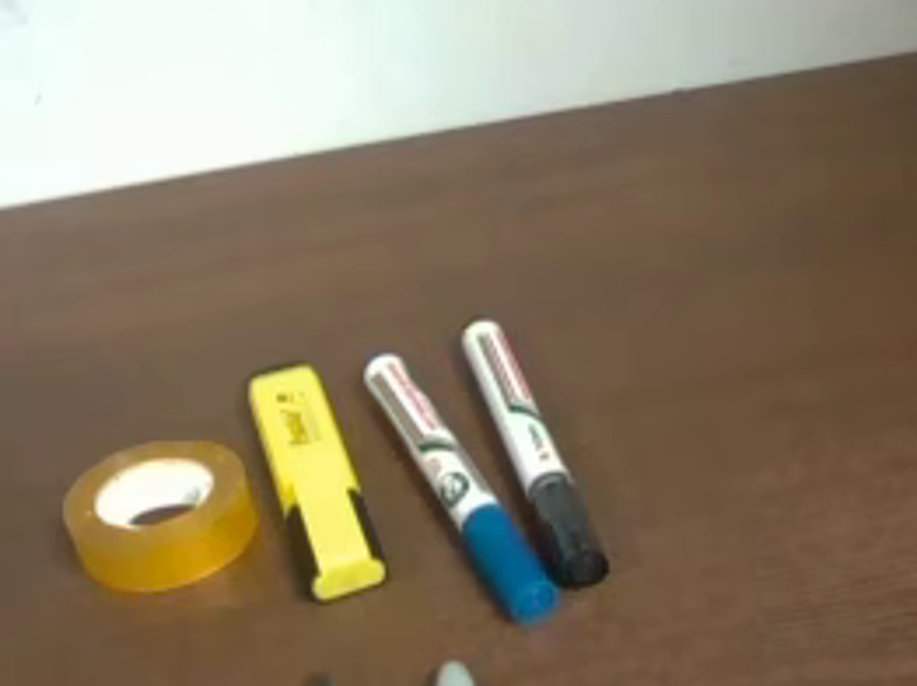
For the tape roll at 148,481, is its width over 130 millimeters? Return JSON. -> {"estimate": false}
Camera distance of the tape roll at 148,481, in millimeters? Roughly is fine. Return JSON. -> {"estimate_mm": 369}
